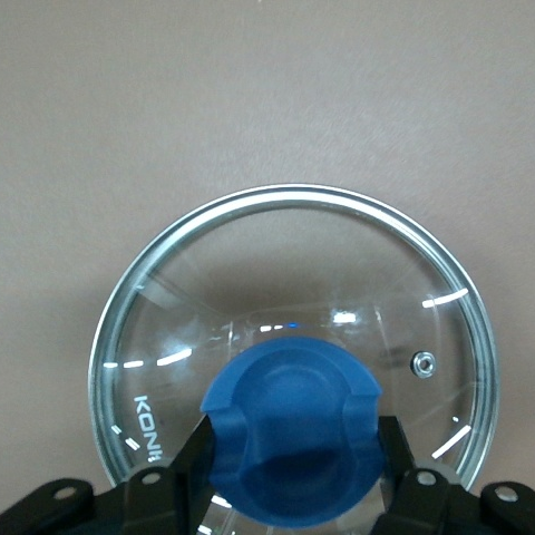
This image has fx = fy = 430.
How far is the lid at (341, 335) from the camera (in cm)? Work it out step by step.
Actual size: about 17.1 cm
Opposite edges: (98, 332), (492, 337)
Size in the image = sqrt((492 - 98)^2 + (337 - 332)^2) = 394 px
Distance from the camera = focal length * actual size / size in the image = 430 * 17.1 / 394 = 18.7 cm
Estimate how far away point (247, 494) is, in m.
0.133
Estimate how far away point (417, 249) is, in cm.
19.0
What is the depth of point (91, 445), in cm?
19.7
